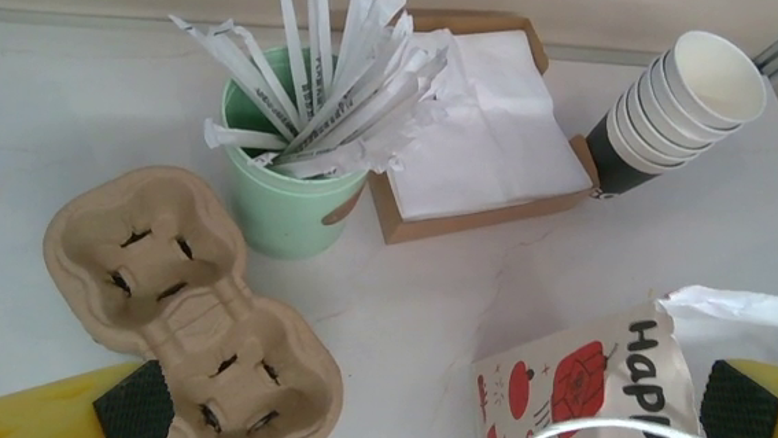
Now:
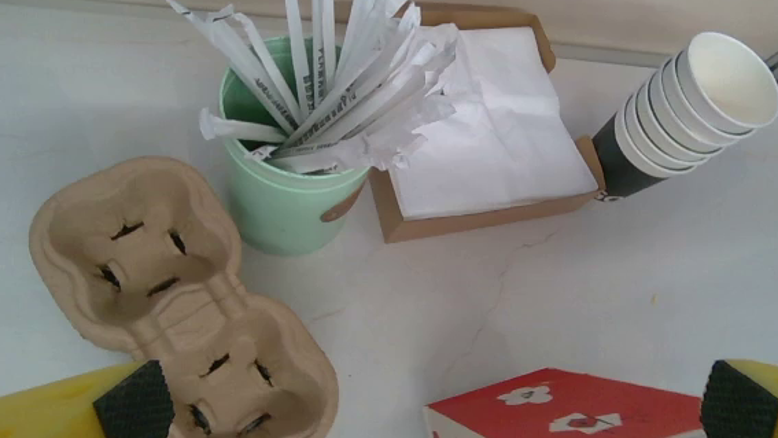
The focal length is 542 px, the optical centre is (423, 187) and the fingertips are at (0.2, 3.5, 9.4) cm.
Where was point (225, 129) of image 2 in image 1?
[228, 137]
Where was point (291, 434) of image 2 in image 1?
[298, 430]
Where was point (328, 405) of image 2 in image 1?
[333, 402]
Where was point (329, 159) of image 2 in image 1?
[329, 164]
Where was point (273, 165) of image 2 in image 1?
[275, 171]
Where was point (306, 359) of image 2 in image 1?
[312, 357]
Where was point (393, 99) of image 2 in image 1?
[388, 104]
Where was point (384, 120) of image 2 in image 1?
[381, 124]
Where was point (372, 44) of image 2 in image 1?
[367, 53]
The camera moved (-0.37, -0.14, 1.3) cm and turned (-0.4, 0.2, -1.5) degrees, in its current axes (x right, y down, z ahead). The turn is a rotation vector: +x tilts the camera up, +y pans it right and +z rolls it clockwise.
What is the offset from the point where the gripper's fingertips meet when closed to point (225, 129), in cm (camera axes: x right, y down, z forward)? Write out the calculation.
Match in image 1: (228, 137)
Lens distortion: small
Without the rotation = (228, 137) rotated by (0.4, -0.2, 1.5) degrees = (227, 128)
Parallax in x = 227 - 225 = 2 px, too small to triangulate
Estimated depth: about 27.9 cm
Right of the camera = (x - centre x) * depth / focal length = (225 - 423) * 27.9 / 542 = -10.2 cm
Down from the camera = (y - centre y) * depth / focal length = (129 - 187) * 27.9 / 542 = -3.0 cm
From the fingertips = (right, down, depth) - fingertips = (-10.2, -3.0, 27.9) - (0.2, 3.5, 9.4) = (-10.4, -6.5, 18.5) cm
Between the fingers? no
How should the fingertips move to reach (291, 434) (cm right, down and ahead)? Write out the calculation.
Match in image 1: (298, 430)
Lens distortion: small
Without the rotation = (298, 430) rotated by (0.4, -0.2, 1.5) degrees = (290, 422)
Parallax in y = 422 - 434 = -12 px
Pixels from centre = 422 - 187 = 235 px
Depth = (focal length * move down - pixels from centre * move ahead) / parallax = (542 * (-0.14) - 235 * 1.3) / (-12) = (-75.88 - 305.5) / (-12) = -381.38 / (-12) = 31.8 cm
Right of the camera = (x - centre x) * depth / focal length = (291 - 423) * 31.8 / 542 = -7.7 cm
Down from the camera = (y - centre y) * depth / focal length = (434 - 187) * 31.8 / 542 = 14.5 cm
From the fingertips = (right, down, depth) - fingertips = (-7.7, 14.5, 31.8) - (0.2, 3.5, 9.4) = (-7.9, 11.0, 22.4) cm
Between the fingers? no
